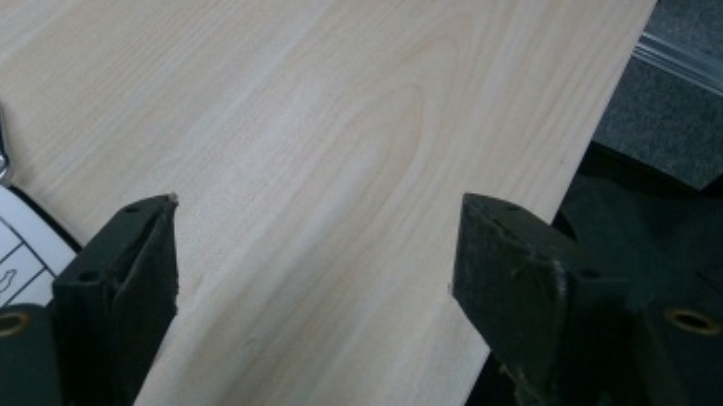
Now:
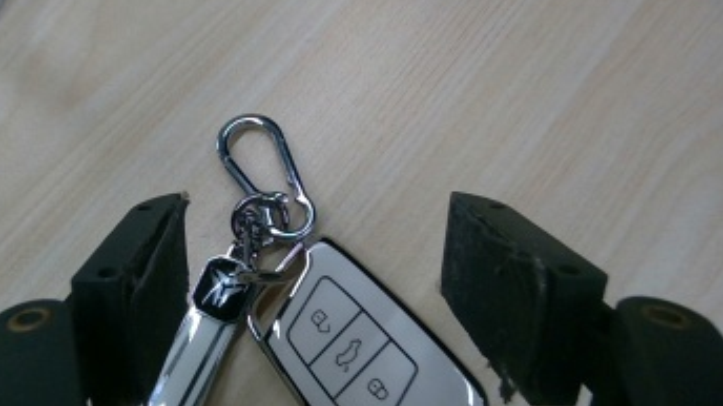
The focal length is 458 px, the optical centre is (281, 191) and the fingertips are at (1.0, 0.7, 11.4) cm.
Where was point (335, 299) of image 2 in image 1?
out of view
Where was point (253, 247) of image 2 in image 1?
out of view
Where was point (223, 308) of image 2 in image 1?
out of view
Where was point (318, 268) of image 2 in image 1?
out of view
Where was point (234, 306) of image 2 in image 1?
out of view
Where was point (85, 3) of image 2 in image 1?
out of view
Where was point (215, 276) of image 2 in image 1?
out of view
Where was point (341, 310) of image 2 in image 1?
[2, 243]
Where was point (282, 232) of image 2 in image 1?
out of view
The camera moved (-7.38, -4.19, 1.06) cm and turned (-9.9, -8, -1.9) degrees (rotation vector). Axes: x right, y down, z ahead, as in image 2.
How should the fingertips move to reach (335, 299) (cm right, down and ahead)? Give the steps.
Same point in image 1: out of view, so can't triangulate
Depth ≈ 12.3 cm
Right of the camera = (x - centre x) × depth / focal length = (335 - 281) × 12.3 / 458 = 1.5 cm
Down from the camera = (y - centre y) × depth / focal length = (299 - 191) × 12.3 / 458 = 2.9 cm
From the fingertips = (right, down, depth) - fingertips = (1.5, 2.9, 12.3) - (1.0, 0.7, 11.4) = (0.5, 2.2, 0.9) cm
Between the fingers? no
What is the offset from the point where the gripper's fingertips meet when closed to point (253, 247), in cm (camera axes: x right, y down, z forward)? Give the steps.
Same point in image 1: out of view, so can't triangulate
Depth ≈ 13.8 cm
Right of the camera = (x - centre x) × depth / focal length = (253 - 281) × 13.8 / 458 = -0.8 cm
Down from the camera = (y - centre y) × depth / focal length = (247 - 191) × 13.8 / 458 = 1.7 cm
From the fingertips = (right, down, depth) - fingertips = (-0.8, 1.7, 13.8) - (1.0, 0.7, 11.4) = (-1.8, 1.0, 2.4) cm
Between the fingers? no
